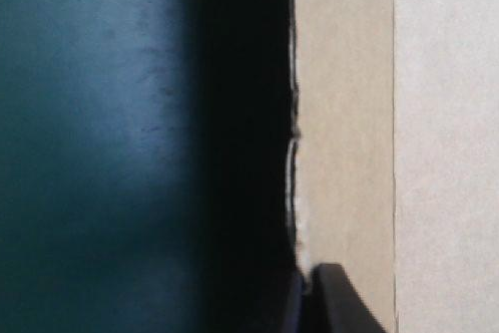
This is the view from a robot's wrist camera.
How much do the fingers need to go left or right to get in line with the box located at (490, 155)?

0.085 m right or so.

If the hand keeps moving straight where it points, how far until the fingertips are level with the box located at (490, 155)?

0.116 m forward.

